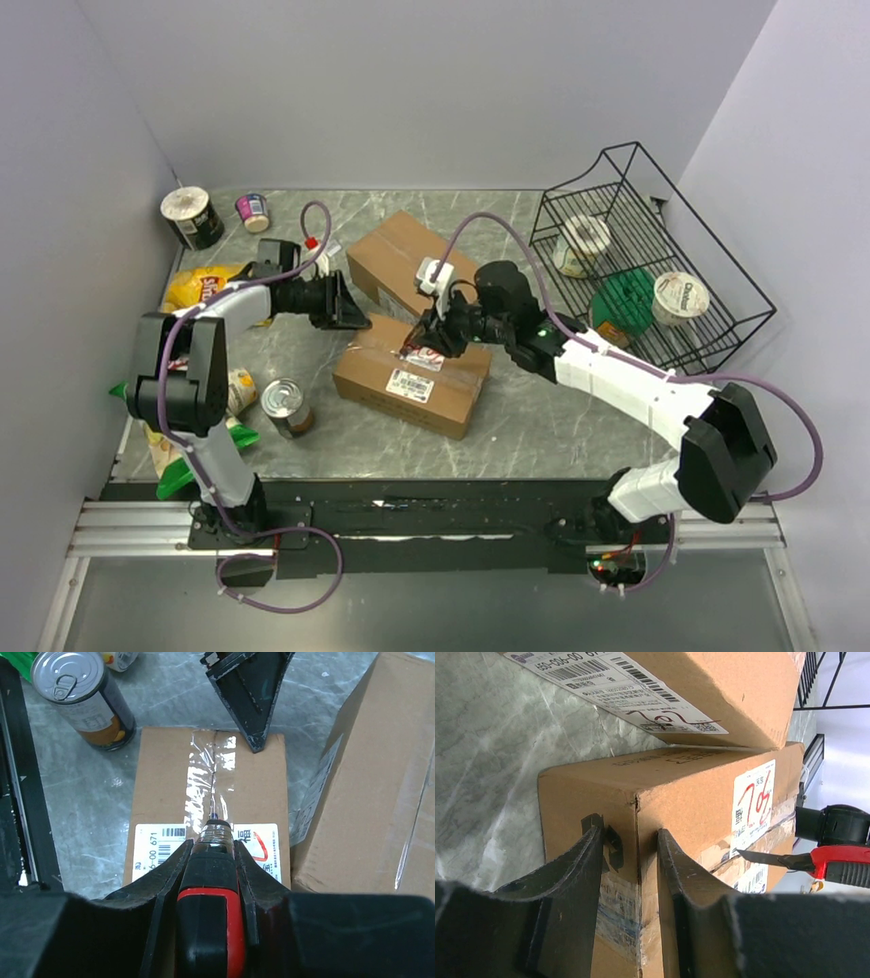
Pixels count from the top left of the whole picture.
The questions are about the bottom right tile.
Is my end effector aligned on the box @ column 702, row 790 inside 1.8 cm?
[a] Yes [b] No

[b] No

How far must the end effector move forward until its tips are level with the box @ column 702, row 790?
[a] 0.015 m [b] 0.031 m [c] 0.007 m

[b] 0.031 m

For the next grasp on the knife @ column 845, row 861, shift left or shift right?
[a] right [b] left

[a] right

